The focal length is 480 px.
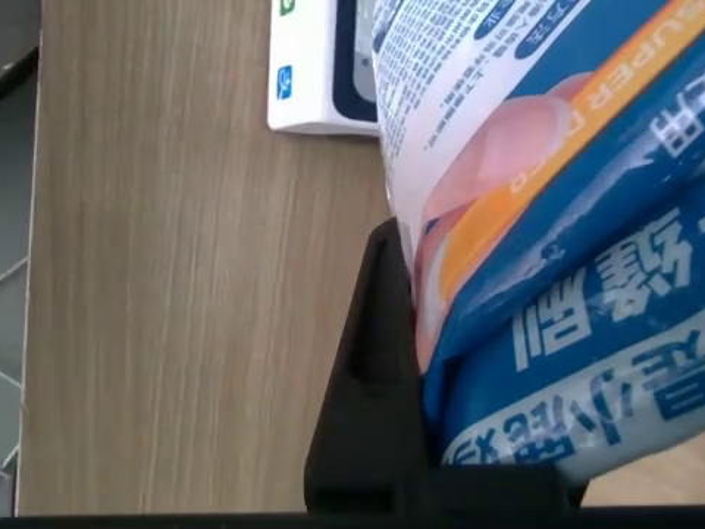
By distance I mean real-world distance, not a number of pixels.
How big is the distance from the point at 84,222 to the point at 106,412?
0.103 meters

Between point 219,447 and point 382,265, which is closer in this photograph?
point 382,265

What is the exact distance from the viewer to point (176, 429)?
0.933 feet

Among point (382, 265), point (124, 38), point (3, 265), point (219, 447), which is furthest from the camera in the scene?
point (3, 265)

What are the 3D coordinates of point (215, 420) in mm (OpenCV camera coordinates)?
(-83, 95, 295)

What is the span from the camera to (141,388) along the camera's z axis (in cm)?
27.1

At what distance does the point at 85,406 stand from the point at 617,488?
449 millimetres

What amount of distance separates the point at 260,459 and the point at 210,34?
0.256 metres

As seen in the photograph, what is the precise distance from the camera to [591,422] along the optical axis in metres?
0.059

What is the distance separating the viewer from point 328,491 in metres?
0.065

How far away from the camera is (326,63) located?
0.770 feet

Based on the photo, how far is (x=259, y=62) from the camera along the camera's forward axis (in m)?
0.271

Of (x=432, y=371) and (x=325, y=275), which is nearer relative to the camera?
(x=432, y=371)

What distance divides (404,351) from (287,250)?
22.4cm

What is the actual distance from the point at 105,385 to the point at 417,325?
0.235 m

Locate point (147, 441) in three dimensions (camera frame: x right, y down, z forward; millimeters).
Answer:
(-116, 101, 277)

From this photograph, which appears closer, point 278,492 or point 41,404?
point 41,404

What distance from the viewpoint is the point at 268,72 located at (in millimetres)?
274

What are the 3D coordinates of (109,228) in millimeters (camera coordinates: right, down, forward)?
(-123, -19, 248)

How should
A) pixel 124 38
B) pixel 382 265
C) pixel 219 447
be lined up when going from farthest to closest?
pixel 219 447
pixel 124 38
pixel 382 265

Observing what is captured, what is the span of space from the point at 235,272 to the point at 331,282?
0.211 ft

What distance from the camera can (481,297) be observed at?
0.229 feet

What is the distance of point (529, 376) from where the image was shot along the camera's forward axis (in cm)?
6.5
